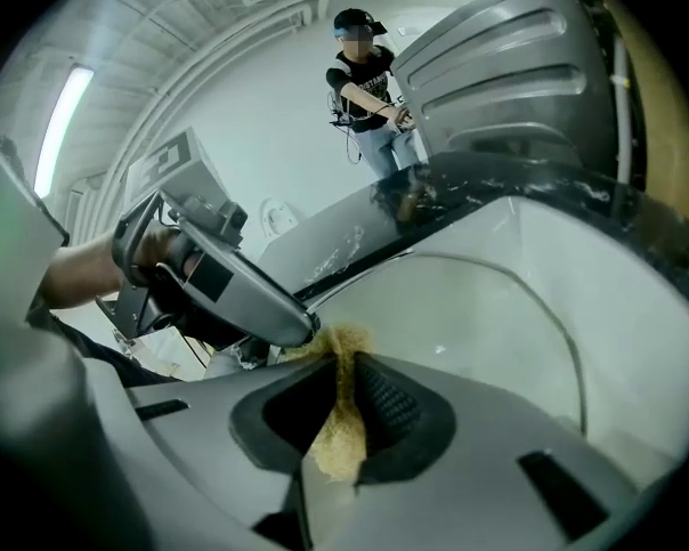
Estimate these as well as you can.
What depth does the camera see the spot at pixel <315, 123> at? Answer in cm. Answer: ~148 cm
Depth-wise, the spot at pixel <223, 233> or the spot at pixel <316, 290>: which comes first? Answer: the spot at pixel <223, 233>
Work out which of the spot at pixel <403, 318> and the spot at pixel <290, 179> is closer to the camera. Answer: the spot at pixel <403, 318>
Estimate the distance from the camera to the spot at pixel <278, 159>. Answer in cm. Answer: ~167 cm
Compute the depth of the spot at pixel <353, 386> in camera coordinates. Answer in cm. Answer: ~11 cm
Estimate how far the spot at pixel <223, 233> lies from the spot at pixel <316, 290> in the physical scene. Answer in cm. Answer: ~10 cm
